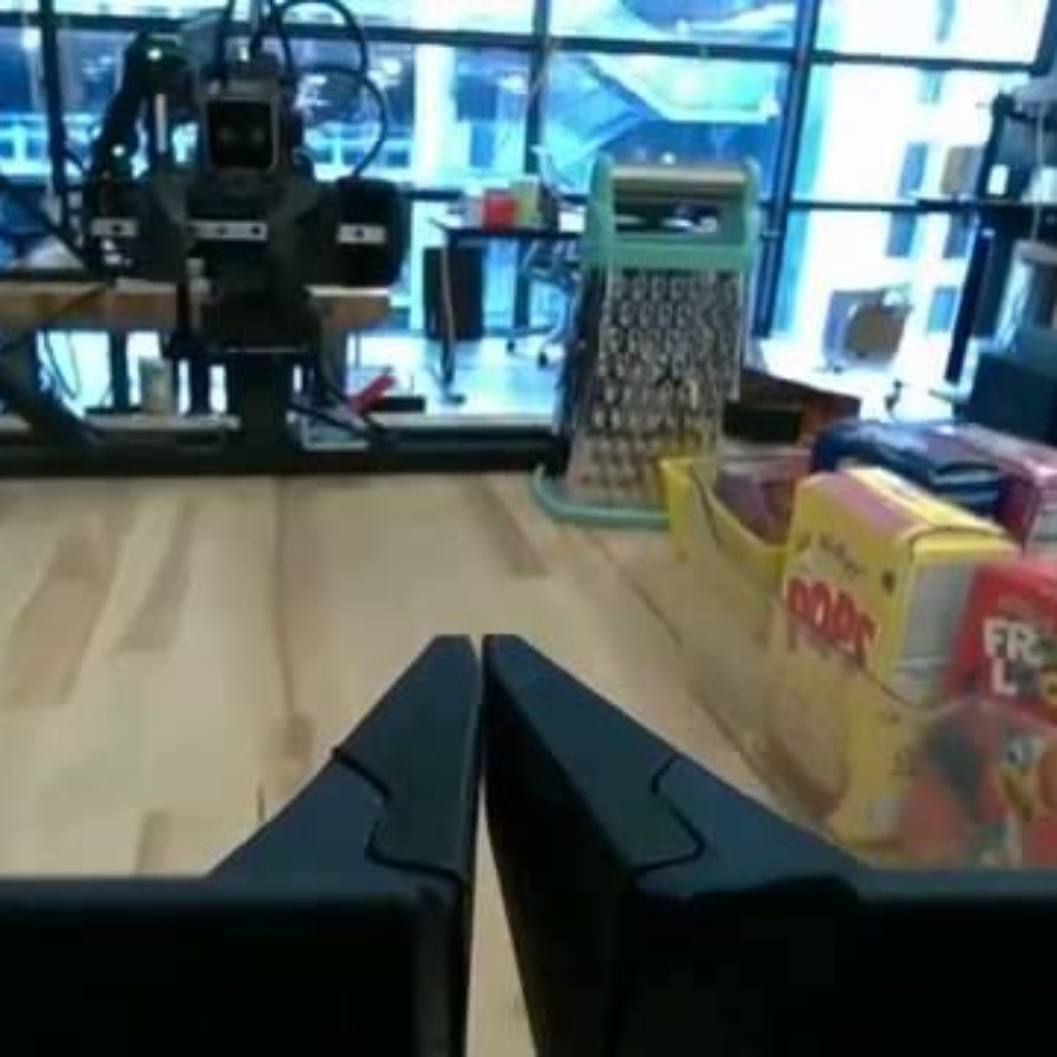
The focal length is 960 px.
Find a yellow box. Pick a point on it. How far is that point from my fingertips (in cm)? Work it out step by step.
Where the fingertips would meet: at (500, 690), depth ≈ 10.9 cm
Yellow box: at (885, 556), depth ≈ 32.6 cm
Forward = object depth - fingertip depth = 32.6 - 10.9 = 21.7 cm
Right of the fingertips ≈ 15.3 cm
Down from the fingertips ≈ -0.8 cm
Distance = sqrt(forward^2 + right^2 + down^2) = sqrt(21.7^2 + 15.3^2 + (-0.8)^2) = 26.6 cm
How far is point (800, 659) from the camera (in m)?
0.378
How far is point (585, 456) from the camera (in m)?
0.674
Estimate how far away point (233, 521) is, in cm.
66.3
